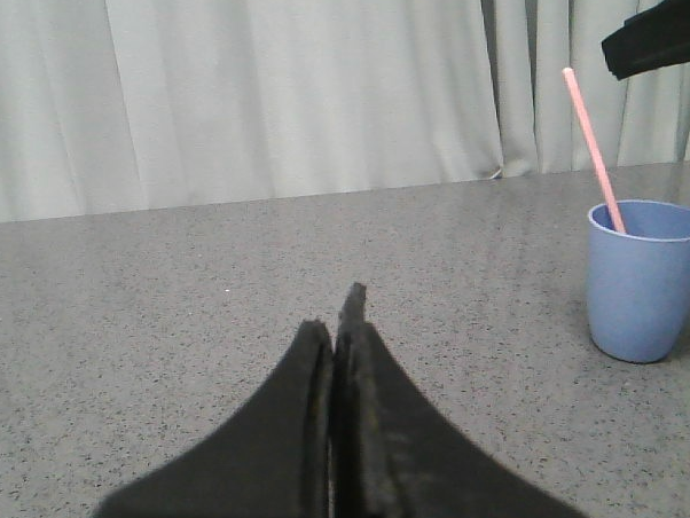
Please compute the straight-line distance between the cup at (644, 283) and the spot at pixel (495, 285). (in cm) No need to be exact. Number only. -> 17
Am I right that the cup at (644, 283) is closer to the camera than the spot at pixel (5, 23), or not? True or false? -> true
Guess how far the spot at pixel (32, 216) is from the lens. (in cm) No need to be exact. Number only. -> 81
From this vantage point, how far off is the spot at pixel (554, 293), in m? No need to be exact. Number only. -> 0.52
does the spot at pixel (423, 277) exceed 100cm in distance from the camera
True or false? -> false
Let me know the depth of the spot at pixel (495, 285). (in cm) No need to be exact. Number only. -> 54
